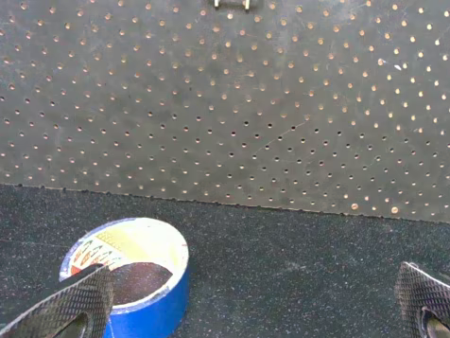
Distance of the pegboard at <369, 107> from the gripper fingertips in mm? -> roughly 277 millimetres
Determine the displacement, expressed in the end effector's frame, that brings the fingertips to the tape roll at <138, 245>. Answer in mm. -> 108 millimetres to the left, 115 millimetres down, 139 millimetres forward
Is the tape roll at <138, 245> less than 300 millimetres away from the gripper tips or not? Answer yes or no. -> yes
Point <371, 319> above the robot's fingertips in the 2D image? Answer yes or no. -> no
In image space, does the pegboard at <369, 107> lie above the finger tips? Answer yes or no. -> yes
